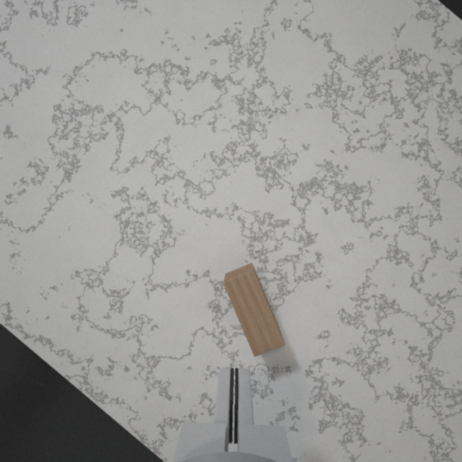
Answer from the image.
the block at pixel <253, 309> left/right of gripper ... right
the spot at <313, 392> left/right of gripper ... right
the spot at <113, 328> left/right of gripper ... left
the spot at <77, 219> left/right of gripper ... left
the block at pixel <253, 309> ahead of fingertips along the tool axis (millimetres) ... 124
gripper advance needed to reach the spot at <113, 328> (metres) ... 0.176
